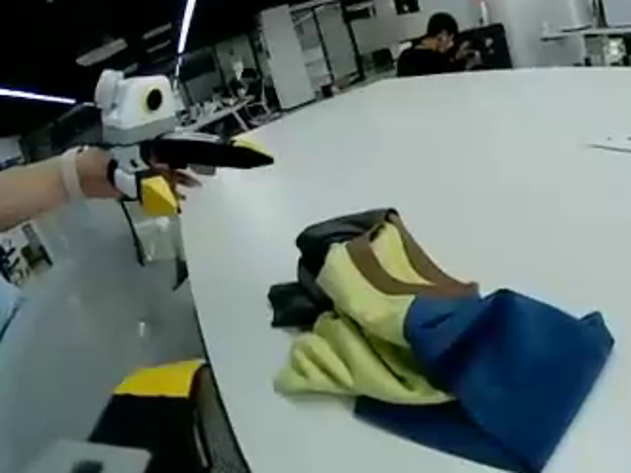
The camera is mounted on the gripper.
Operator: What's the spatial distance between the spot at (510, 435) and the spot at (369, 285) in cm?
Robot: 14.1 cm
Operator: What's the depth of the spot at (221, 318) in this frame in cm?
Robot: 44.9 cm
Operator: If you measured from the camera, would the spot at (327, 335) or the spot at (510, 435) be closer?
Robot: the spot at (510, 435)
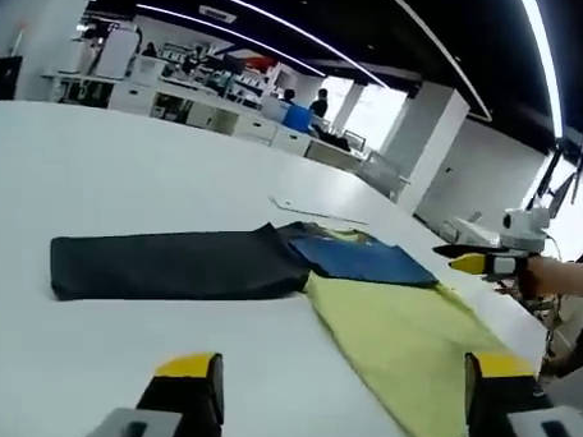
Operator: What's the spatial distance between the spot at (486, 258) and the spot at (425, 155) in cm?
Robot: 437.9 cm
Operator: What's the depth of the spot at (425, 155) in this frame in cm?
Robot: 402.7 cm
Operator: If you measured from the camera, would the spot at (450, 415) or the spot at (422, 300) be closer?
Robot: the spot at (450, 415)
